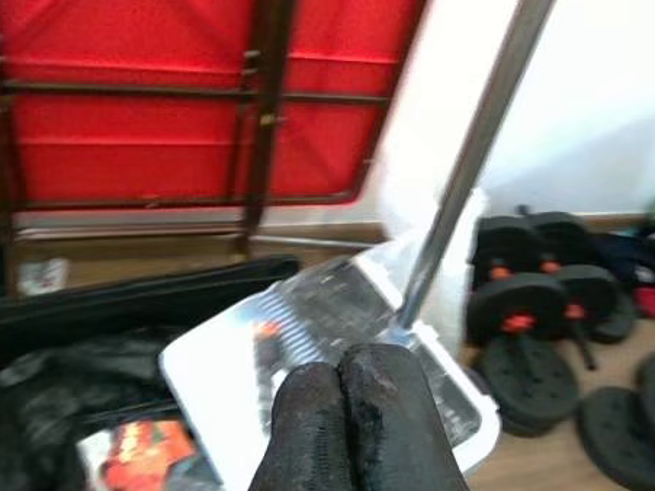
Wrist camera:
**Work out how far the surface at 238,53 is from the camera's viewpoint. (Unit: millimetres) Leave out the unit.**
846

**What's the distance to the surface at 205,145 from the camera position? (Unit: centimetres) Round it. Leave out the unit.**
94

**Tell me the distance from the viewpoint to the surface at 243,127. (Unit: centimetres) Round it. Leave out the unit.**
92

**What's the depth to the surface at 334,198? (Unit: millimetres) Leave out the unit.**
1092

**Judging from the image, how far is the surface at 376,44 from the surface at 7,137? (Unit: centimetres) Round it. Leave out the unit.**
55

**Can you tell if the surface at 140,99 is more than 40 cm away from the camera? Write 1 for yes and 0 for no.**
1

